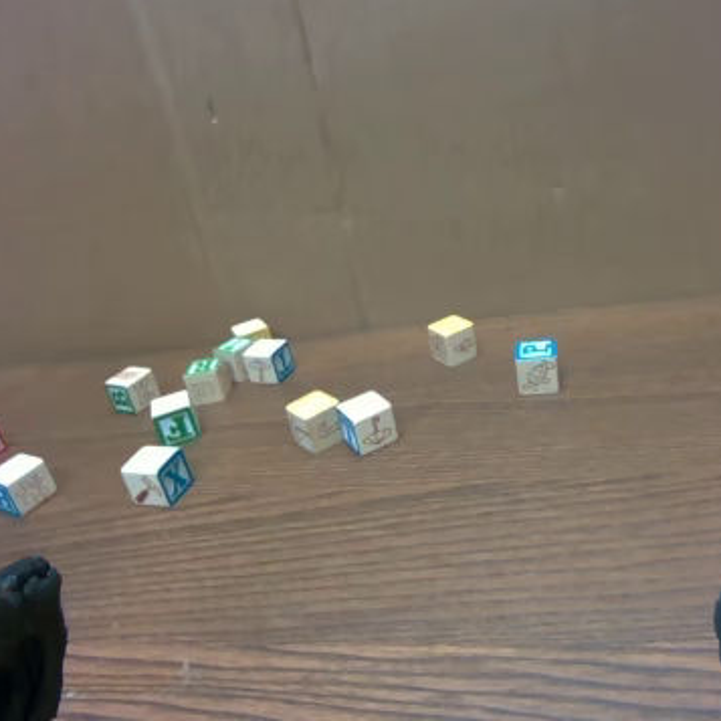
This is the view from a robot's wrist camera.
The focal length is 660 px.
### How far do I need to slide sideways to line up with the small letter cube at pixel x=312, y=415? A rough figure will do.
0.07 m left

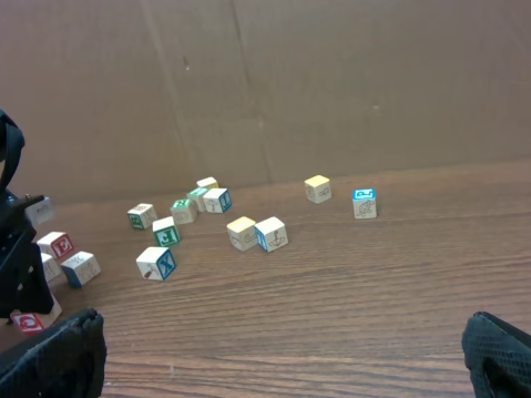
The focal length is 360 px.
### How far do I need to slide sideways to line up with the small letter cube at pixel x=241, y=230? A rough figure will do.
0.07 m left

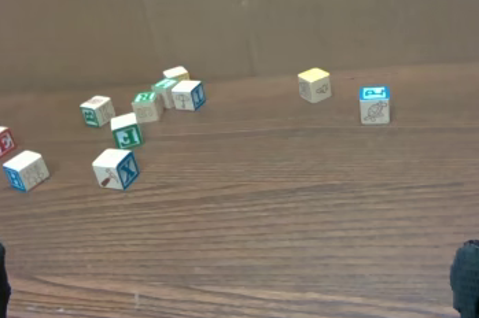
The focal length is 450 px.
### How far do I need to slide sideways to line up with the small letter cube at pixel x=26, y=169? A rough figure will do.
0.23 m left

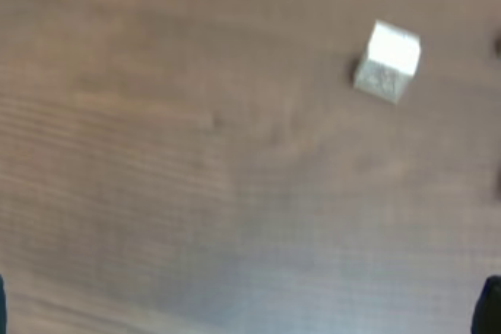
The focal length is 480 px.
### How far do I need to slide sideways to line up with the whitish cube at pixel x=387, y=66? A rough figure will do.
0.11 m right

